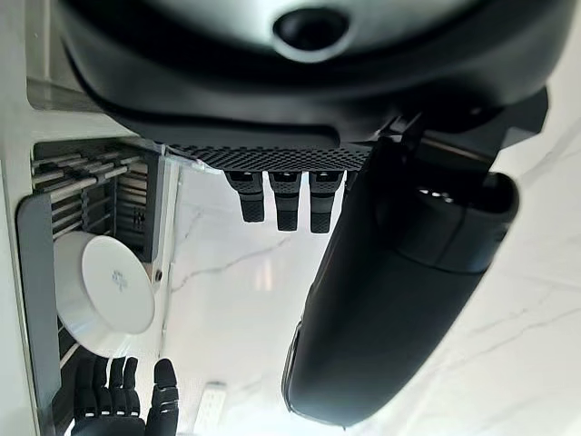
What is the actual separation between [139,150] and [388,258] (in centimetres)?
46.6

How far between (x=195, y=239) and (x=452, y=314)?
2.219ft

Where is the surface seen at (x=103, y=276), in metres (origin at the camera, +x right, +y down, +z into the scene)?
(-0.261, 0.061, 0.357)

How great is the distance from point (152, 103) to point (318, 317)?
0.06 m

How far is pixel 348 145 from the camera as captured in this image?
7.6cm

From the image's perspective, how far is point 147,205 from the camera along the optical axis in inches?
18.11

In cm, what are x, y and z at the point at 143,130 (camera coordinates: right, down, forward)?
(-3.8, -2.3, 6.5)

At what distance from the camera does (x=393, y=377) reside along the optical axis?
0.07 metres

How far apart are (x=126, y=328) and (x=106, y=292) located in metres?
0.05

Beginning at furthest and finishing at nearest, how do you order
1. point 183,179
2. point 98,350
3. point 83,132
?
point 183,179 > point 98,350 > point 83,132

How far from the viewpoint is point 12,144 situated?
171 millimetres

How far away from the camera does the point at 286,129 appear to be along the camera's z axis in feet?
0.20

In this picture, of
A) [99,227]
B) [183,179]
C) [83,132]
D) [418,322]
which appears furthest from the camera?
[183,179]

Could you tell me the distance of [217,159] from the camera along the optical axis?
0.300 feet

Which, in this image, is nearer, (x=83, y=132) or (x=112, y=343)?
(x=83, y=132)

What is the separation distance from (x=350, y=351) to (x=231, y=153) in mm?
66

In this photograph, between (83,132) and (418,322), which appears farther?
(83,132)

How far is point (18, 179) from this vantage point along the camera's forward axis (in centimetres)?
18.2

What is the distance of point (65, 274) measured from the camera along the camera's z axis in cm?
31.1

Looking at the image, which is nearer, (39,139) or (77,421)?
(39,139)

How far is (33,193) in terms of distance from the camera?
0.20 metres

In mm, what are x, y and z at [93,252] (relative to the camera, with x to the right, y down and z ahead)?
(-273, 29, 358)

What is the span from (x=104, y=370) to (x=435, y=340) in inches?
16.56
